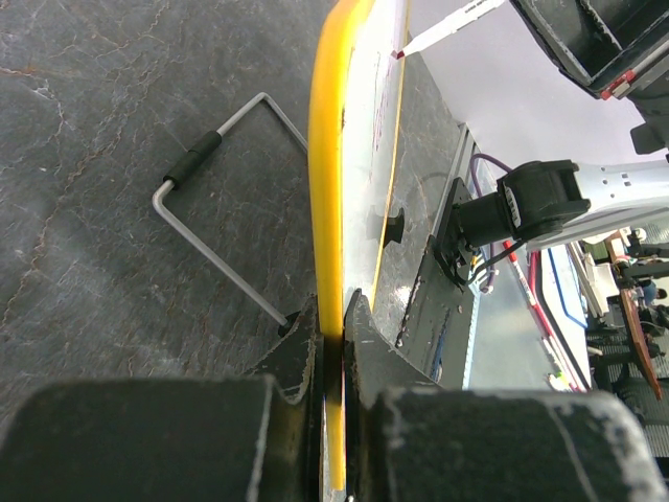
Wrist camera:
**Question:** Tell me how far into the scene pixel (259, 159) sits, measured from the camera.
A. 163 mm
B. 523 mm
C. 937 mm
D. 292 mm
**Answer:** D

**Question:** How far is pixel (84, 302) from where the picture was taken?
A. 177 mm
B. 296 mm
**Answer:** A

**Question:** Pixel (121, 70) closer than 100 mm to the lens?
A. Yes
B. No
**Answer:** B

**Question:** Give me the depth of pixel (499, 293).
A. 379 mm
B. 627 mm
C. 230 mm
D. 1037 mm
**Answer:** B

